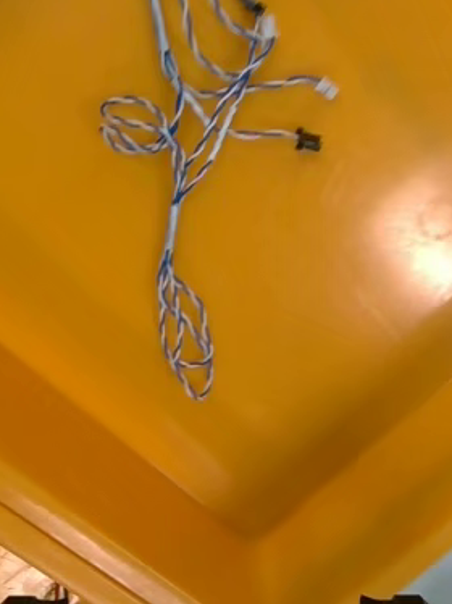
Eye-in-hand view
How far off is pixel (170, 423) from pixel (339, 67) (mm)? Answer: 181
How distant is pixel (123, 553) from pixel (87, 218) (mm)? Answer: 140
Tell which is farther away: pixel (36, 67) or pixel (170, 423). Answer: pixel (170, 423)
